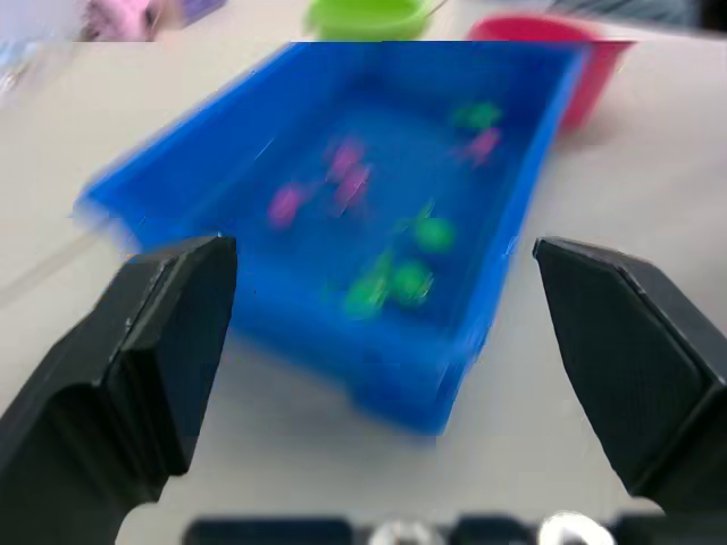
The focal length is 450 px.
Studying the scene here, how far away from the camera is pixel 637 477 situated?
6.7 centimetres

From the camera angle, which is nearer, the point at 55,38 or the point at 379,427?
the point at 379,427

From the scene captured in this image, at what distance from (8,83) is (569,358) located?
2.189 feet

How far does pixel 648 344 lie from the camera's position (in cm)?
6.4

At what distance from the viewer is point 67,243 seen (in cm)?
28.5

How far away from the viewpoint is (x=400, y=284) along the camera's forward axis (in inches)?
9.64

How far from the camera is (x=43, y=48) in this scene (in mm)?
538

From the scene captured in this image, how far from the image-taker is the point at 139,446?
60 mm

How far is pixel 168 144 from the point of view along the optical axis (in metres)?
0.249

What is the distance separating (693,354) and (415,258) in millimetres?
205

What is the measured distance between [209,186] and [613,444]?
267 mm

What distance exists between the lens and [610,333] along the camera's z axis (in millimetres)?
72

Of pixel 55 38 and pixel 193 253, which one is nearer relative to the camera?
pixel 193 253

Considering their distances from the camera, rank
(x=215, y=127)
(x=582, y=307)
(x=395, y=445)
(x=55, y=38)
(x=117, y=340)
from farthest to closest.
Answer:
(x=55, y=38) → (x=215, y=127) → (x=395, y=445) → (x=582, y=307) → (x=117, y=340)

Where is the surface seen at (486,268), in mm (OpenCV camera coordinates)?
(51, -2, 183)

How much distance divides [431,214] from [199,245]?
227mm

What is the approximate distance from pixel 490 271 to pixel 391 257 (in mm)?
89

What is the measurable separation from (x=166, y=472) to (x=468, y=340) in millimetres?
117

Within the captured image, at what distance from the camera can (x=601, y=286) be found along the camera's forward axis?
7.5 centimetres

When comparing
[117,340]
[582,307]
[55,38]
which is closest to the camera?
[117,340]

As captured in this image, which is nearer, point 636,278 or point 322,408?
point 636,278

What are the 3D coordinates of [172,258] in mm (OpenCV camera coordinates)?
(-31, -2, 71)

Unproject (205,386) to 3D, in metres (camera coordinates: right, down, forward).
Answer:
(-0.027, 0.019, 0.076)
